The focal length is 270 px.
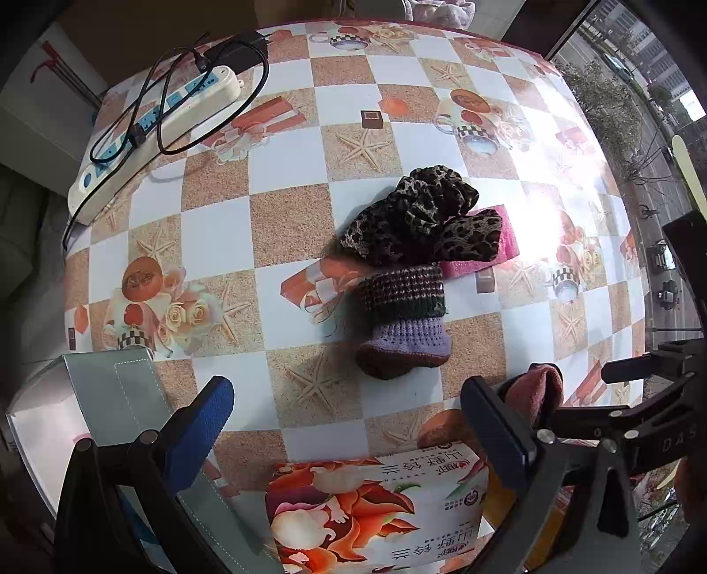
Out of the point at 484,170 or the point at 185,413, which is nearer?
the point at 185,413

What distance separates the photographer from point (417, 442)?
19.7 centimetres

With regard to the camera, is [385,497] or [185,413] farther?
[385,497]

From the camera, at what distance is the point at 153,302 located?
7.57 inches

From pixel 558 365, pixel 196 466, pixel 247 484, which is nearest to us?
pixel 196 466

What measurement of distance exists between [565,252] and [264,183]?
1.006 ft

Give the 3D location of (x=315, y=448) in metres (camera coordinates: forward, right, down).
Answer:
(0.192, -0.025, 0.117)

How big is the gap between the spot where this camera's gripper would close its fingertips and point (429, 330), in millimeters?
60

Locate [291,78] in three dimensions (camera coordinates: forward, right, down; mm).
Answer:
(213, -59, -238)

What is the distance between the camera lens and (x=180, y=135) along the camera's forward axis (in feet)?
0.67

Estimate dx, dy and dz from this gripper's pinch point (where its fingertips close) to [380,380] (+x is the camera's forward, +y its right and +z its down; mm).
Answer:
(68, 26, 26)

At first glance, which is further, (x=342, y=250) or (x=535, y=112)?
(x=535, y=112)

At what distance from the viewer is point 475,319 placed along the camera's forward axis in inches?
8.14

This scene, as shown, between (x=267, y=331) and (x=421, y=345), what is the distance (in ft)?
0.37

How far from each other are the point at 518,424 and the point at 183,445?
110mm

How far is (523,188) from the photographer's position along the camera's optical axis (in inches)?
8.63

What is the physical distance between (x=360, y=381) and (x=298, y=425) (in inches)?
2.37

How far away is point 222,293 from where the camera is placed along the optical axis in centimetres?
19.7

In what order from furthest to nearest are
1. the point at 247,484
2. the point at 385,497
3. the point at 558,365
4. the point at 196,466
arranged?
the point at 558,365 > the point at 247,484 > the point at 385,497 > the point at 196,466

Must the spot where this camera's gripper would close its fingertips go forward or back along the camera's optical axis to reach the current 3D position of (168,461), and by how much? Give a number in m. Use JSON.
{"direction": "back", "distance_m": 0.073}

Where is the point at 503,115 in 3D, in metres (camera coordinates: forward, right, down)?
(0.226, 0.186, -0.221)

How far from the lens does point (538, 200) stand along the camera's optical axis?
22.0 centimetres

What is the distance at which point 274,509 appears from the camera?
0.425ft

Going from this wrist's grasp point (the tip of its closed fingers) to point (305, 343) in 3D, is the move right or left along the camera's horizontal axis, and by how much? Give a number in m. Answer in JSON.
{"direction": "left", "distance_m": 0.031}

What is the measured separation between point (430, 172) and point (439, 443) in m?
0.21

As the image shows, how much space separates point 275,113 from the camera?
0.685ft

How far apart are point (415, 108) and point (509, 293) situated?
202mm
